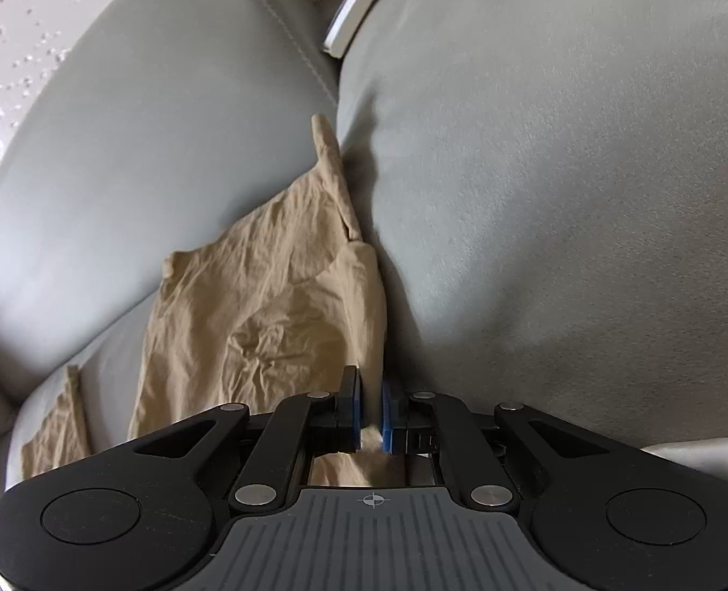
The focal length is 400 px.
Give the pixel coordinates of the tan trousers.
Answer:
(263, 321)

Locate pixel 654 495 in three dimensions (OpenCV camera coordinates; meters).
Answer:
(0.050, 0.035, 0.050)

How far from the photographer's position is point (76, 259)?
0.35m

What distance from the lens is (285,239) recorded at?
225 mm

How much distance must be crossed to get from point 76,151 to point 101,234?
0.09m

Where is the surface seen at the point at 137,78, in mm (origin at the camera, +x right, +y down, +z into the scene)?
(-184, -174, 253)

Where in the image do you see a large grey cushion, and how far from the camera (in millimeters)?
(584,191), 88 millimeters

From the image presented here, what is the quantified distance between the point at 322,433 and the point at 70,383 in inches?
15.49

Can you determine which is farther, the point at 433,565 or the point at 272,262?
the point at 272,262

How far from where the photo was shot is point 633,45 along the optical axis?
0.238 ft

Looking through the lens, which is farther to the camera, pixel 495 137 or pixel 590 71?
pixel 495 137

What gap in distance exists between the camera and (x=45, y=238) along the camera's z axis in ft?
1.12

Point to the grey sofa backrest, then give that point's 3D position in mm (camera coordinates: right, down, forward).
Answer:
(144, 128), at (-181, -137, 276)

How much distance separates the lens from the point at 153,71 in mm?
250

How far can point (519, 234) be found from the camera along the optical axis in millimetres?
105

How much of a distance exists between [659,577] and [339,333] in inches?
5.91

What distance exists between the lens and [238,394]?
18.0cm

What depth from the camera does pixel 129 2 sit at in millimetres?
217

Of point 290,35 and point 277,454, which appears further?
point 290,35

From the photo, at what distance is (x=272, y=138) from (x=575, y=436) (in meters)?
0.28
